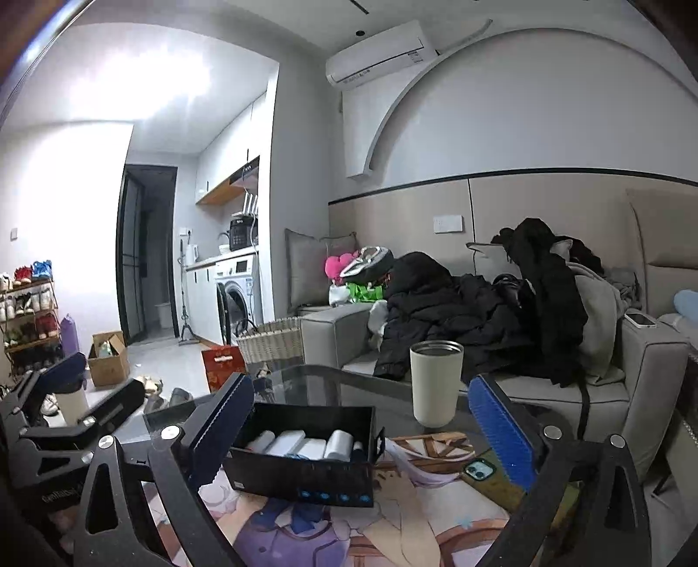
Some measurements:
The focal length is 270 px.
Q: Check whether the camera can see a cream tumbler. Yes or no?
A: Yes.
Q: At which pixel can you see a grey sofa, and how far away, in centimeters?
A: (524, 384), 65.6 cm
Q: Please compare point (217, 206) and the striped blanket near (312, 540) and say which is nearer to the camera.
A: Can't see any striped blanket.
